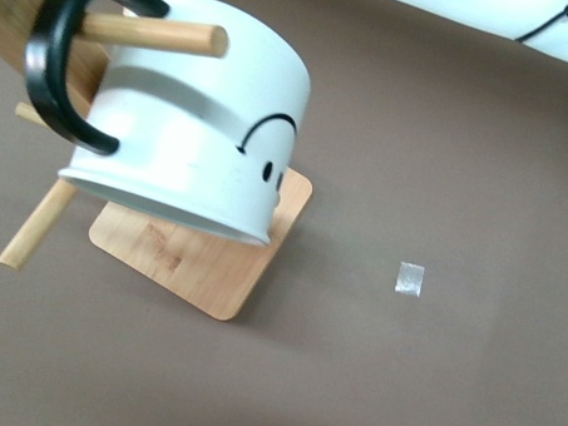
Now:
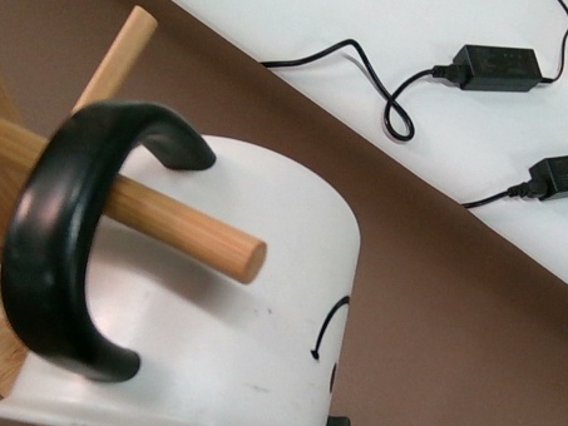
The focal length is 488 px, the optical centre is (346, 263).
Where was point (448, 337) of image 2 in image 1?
[520, 172]
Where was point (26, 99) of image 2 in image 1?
hidden
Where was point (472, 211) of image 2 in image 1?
[527, 43]
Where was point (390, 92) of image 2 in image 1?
out of view
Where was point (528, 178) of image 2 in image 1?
out of view
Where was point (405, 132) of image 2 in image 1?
out of view
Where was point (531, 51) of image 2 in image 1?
out of view
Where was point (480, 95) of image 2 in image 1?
out of view
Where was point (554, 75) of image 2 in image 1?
out of view
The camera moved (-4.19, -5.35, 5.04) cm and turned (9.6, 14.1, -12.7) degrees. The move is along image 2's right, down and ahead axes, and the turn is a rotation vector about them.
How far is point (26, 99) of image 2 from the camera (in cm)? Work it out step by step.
Same point in image 1: hidden, so can't triangulate
Estimated depth ≈ 40.8 cm
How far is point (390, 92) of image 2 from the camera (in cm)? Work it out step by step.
Same point in image 1: out of view, so can't triangulate
Estimated depth ≈ 54.9 cm
